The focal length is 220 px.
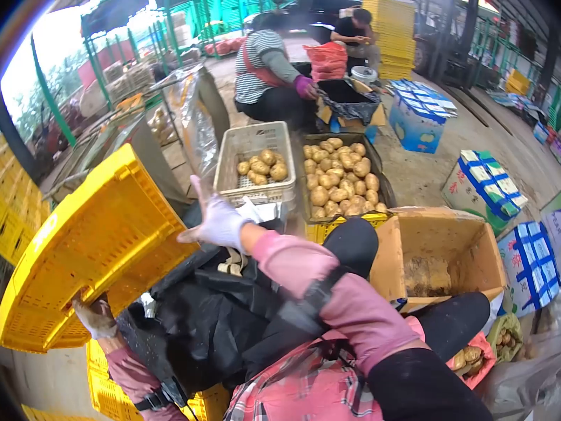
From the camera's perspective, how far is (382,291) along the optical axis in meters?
0.547

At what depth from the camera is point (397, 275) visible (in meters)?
0.525

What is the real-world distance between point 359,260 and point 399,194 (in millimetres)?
906

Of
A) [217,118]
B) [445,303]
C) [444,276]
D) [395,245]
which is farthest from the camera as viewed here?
[217,118]

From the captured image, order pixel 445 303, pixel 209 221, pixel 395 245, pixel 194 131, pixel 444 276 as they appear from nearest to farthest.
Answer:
pixel 209 221 → pixel 445 303 → pixel 395 245 → pixel 444 276 → pixel 194 131

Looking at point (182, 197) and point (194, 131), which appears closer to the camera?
point (182, 197)

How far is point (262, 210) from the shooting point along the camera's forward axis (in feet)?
2.932

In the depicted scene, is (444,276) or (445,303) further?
(444,276)

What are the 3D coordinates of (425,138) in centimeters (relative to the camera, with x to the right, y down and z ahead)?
(101.3, -54.1, 121.9)

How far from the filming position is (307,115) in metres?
1.287

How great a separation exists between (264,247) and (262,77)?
1214 mm

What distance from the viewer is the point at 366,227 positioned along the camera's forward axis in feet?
1.443

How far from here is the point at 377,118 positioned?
1.118 m

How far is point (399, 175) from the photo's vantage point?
1217 mm

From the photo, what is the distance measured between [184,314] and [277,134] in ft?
3.433

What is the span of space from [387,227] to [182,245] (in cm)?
61.8

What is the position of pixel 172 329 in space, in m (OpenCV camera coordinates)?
(-0.339, 0.351, 0.523)

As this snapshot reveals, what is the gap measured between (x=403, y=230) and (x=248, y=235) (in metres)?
0.629

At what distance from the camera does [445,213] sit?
61.5cm

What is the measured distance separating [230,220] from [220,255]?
0.397 m

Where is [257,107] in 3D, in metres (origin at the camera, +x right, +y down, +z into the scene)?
(-0.153, -0.650, 1.247)

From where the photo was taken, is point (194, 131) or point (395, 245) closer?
point (395, 245)

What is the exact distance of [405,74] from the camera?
2453mm
